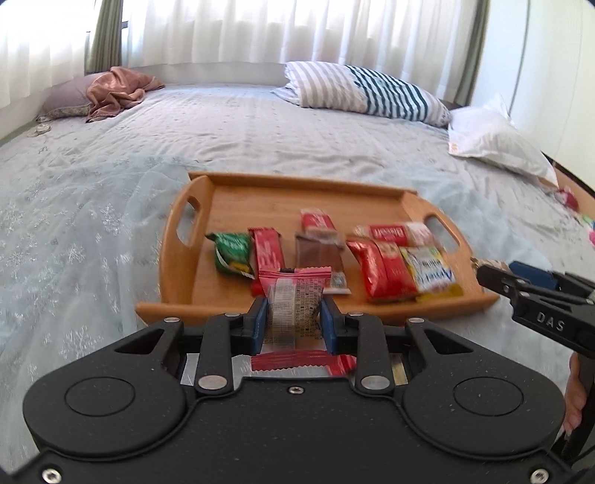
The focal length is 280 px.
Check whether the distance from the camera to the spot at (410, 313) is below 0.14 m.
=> no
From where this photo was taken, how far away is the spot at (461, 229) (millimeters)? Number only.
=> 405
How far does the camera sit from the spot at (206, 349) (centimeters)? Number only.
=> 7.4
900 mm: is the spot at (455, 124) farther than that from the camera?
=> yes
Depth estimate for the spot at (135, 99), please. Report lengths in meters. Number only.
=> 0.895
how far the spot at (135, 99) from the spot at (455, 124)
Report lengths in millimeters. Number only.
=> 1557
